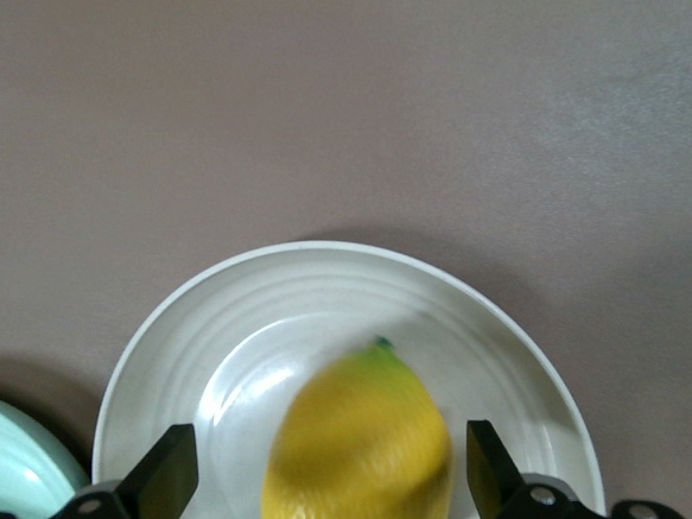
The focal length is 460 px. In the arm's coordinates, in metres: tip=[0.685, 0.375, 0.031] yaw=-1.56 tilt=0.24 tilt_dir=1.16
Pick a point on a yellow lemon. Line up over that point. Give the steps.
Yellow lemon: pixel (359, 450)
Where the gripper would land: (333, 428)
Gap right in the image ≈ 0.014 m
Gap up in the image ≈ 0.002 m
Image right, in the arm's axes = (cos(yaw), sin(yaw)) = (cos(-1.56), sin(-1.56)) = (0.011, -1.000)
Image up, in the arm's axes = (-sin(yaw), cos(yaw)) = (1.000, 0.011)
Move = gap right × image right + gap up × image up = 0.014 × (0.011, -1.000) + 0.002 × (1.000, 0.011) = (0.002, -0.014) m
Goal = tip + move = (0.685, 0.375) + (0.002, -0.014) = (0.687, 0.361) m
Length of the move = √(0.002² + (-0.014)²) = 0.014 m
Lined up to begin with (within 0.02 m)? 0.014 < 0.02, so yes
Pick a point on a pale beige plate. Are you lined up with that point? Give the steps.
Pale beige plate: pixel (293, 322)
Where the gripper would land: (333, 428)
Gap right in the image ≈ -0.021 m
Gap up in the image ≈ 0.035 m
Image right, in the arm's axes = (cos(yaw), sin(yaw)) = (cos(-1.56), sin(-1.56)) = (0.011, -1.000)
Image up, in the arm's axes = (-sin(yaw), cos(yaw)) = (1.000, 0.011)
Move = gap right × image right + gap up × image up = -0.021 × (0.011, -1.000) + 0.035 × (1.000, 0.011) = (0.035, 0.021) m
Goal = tip + move = (0.685, 0.375) + (0.035, 0.021) = (0.720, 0.396) m
Length of the move = √(0.035² + 0.021²) = 0.041 m
Lined up (within 0.02 m)? 0.041 ≥ 0.02, so no
